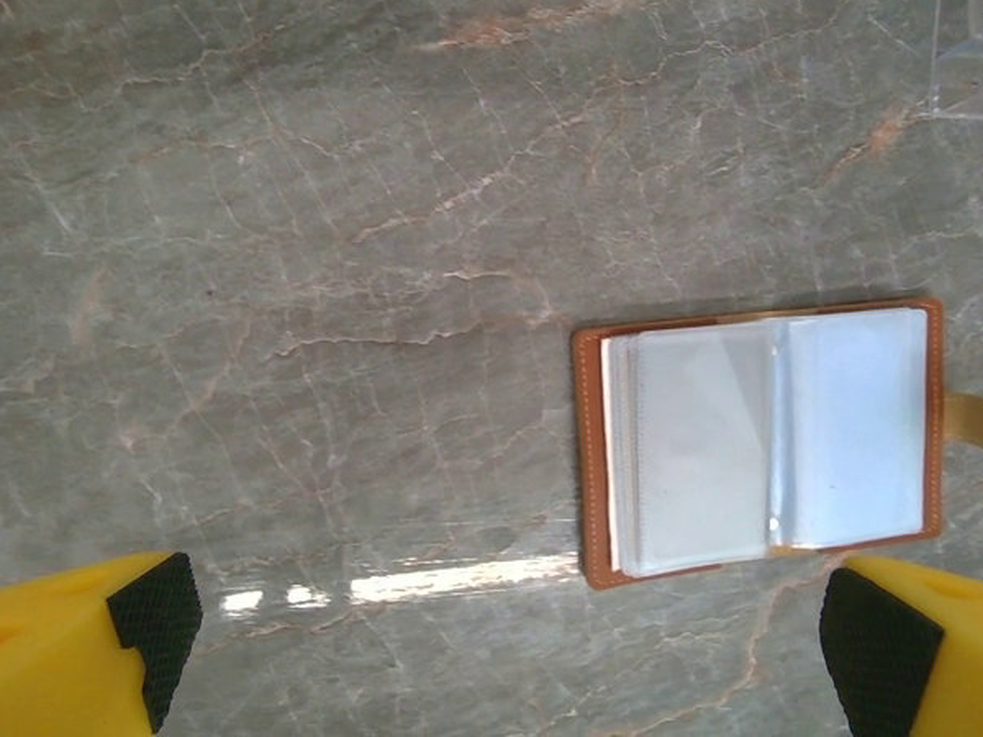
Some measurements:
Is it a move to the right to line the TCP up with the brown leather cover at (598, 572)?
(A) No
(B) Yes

(B)

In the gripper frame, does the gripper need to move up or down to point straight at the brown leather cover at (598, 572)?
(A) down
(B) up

(A)

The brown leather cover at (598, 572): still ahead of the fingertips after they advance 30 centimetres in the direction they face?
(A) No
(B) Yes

(A)

